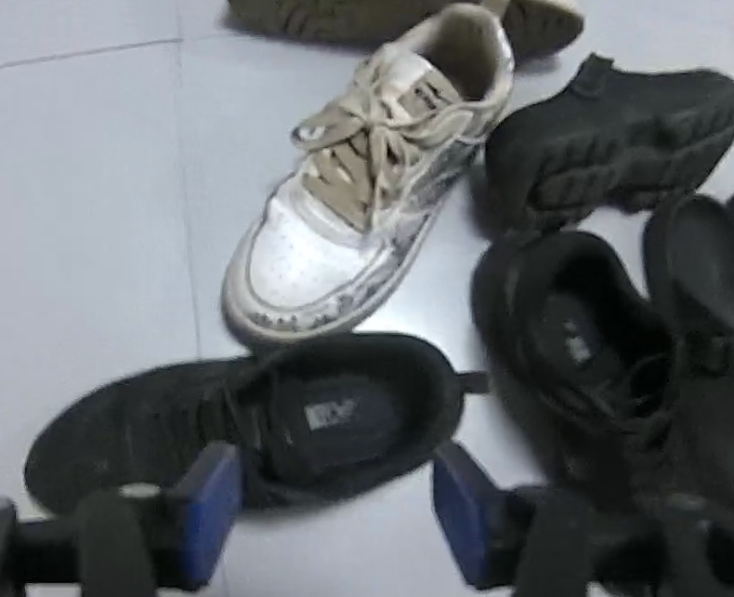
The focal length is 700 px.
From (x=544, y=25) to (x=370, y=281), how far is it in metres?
0.256

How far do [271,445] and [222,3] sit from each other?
1.283ft

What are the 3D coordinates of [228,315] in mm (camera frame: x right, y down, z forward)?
(-100, 13, 488)

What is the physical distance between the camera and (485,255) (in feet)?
1.666

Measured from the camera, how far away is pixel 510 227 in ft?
1.675

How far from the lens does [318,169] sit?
0.446m

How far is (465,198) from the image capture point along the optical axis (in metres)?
0.539

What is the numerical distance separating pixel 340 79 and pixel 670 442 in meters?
0.379

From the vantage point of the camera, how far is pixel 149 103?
521 mm

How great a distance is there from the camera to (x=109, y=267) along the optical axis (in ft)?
1.584

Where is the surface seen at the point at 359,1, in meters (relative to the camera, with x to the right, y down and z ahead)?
(-0.004, -0.229, 0.496)

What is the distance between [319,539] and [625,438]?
21.8 centimetres

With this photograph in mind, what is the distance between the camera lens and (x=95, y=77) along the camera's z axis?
52.0 centimetres

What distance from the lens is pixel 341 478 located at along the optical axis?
1.320 ft

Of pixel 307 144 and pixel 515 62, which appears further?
pixel 515 62

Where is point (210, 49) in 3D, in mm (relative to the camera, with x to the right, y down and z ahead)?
(-131, -210, 541)

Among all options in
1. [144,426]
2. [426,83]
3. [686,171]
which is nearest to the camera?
[144,426]

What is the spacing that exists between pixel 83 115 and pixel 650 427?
1.577ft

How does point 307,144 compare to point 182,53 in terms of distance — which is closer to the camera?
point 307,144

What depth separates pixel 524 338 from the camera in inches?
17.25

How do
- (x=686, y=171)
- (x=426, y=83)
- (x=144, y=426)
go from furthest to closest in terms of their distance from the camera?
(x=686, y=171)
(x=426, y=83)
(x=144, y=426)

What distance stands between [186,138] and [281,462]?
10.78 inches

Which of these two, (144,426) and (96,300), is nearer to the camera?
(144,426)
